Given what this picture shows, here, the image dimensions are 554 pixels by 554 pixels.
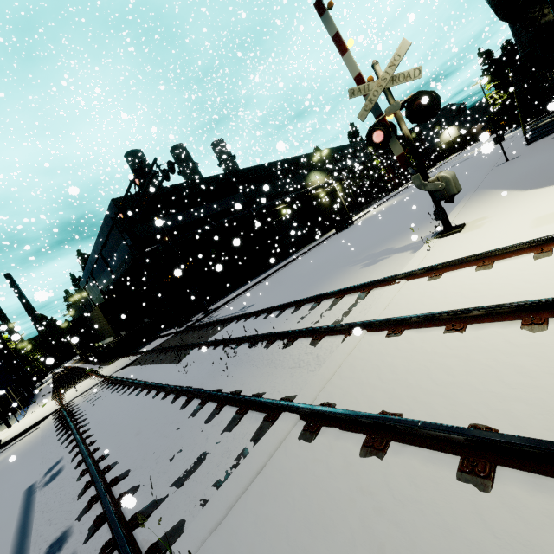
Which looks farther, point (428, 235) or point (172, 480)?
point (428, 235)

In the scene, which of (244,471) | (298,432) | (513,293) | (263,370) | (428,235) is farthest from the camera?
(428,235)

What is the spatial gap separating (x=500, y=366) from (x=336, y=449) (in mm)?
1833

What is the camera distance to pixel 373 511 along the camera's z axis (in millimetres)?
2090

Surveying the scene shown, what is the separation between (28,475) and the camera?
7500 mm

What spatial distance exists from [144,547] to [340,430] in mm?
2380

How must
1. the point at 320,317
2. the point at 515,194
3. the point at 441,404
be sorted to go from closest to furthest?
the point at 441,404 → the point at 320,317 → the point at 515,194

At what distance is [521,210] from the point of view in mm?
6773

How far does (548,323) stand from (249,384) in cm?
446

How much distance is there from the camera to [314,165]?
39.3 metres

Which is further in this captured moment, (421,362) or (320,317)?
(320,317)

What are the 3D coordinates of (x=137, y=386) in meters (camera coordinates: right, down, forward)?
(-4.99, 3.91, 9.88)

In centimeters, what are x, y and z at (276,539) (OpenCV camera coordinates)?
(0, 213, 224)

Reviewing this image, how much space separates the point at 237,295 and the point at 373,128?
634 inches

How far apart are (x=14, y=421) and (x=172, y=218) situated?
17.7 metres

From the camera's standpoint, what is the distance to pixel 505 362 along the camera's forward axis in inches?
109

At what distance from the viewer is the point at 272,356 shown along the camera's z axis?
250 inches

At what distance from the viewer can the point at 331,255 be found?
57.8ft

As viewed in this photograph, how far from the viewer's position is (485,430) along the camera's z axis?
2031mm

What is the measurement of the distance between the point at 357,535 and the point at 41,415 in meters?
18.1

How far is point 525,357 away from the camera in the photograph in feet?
8.83

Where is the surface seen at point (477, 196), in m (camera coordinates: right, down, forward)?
(7.87, -3.14, 10.88)

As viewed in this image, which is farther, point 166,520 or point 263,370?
point 263,370
